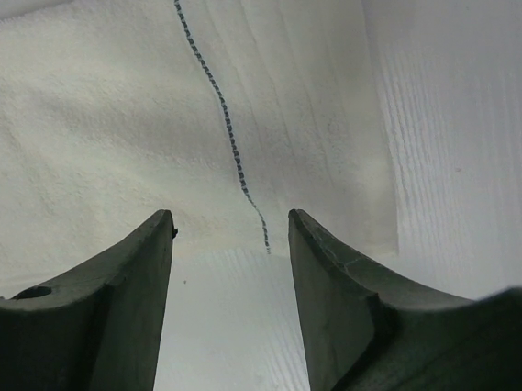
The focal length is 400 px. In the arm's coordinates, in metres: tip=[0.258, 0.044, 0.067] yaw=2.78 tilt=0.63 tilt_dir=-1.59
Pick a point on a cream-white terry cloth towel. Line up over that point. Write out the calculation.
Cream-white terry cloth towel: at (172, 94)
Where the gripper would land: (258, 170)
Error right in the picture ≈ -0.045 m
Error up in the picture ≈ 0.037 m
Picture right, in the arm's axes = (cos(yaw), sin(yaw)) = (cos(2.78), sin(2.78)) = (-0.935, 0.354)
Picture up, in the arm's axes = (-sin(yaw), cos(yaw)) = (-0.354, -0.935)
Move = error right × picture right + error up × picture up = -0.045 × (-0.935, 0.354) + 0.037 × (-0.354, -0.935) = (0.029, -0.051) m
Target = tip + move = (0.258, 0.044) + (0.029, -0.051) = (0.287, -0.007) m
Distance to move = √(0.029² + (-0.051)²) = 0.059 m
Lined up to begin with (within 0.02 m)? 0.059 ≥ 0.02, so no
